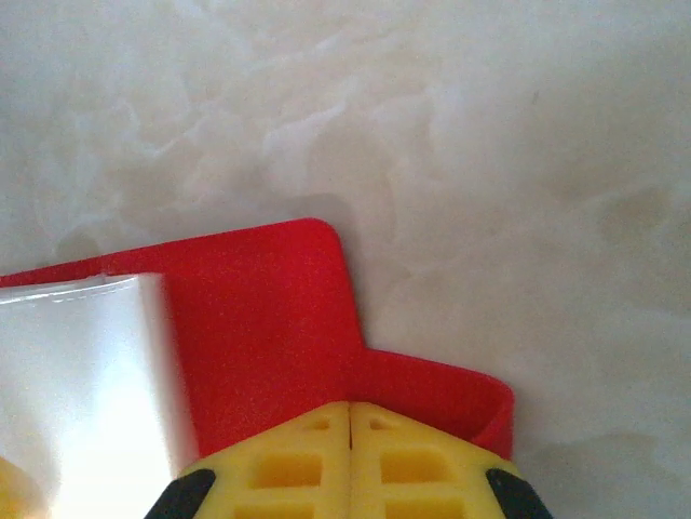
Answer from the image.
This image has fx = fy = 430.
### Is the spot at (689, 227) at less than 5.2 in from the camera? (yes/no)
Yes.

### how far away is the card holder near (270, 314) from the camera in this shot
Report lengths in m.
0.097 m.

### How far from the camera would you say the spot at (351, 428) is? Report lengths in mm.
77 mm.

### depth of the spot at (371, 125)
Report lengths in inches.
3.2 in.

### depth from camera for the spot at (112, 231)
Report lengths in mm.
124 mm.

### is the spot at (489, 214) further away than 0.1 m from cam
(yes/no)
No.

